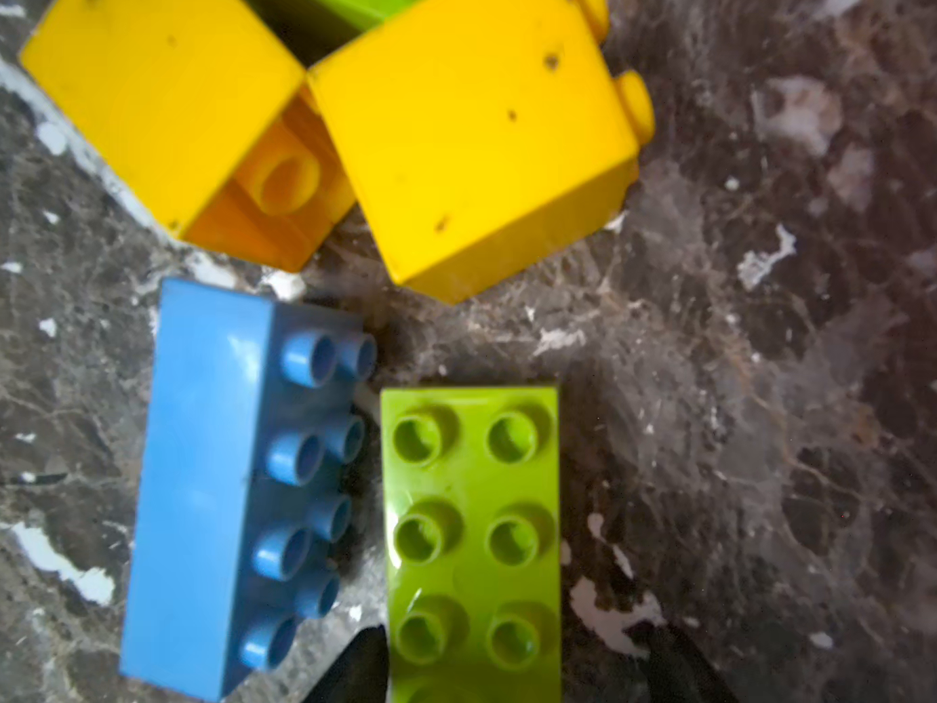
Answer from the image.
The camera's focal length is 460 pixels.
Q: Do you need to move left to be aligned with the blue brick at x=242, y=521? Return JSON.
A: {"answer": true}
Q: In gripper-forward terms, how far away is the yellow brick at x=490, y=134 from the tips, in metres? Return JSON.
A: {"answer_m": 0.010}
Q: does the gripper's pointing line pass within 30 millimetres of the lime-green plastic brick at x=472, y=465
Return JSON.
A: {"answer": false}
